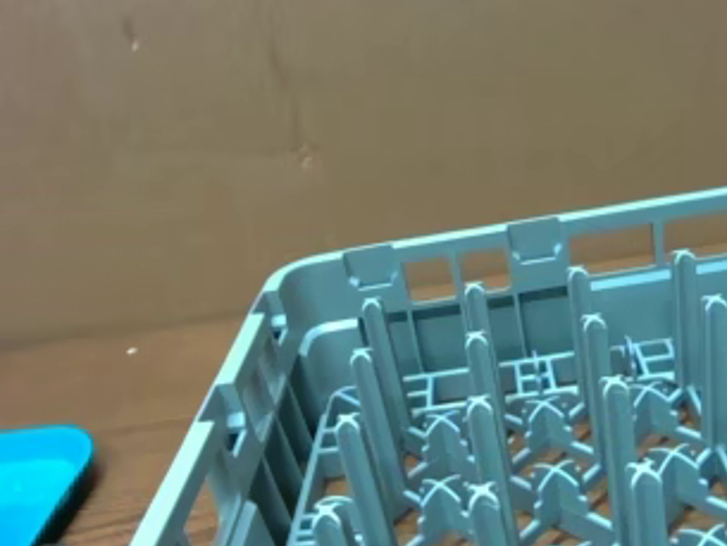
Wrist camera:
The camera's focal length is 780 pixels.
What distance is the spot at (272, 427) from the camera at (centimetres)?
~38.1 centimetres
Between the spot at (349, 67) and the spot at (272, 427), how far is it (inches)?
~12.0 inches
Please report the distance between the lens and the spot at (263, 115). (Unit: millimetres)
~605 millimetres
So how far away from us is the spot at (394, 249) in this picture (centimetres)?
~44.7 centimetres
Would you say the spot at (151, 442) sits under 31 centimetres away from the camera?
no
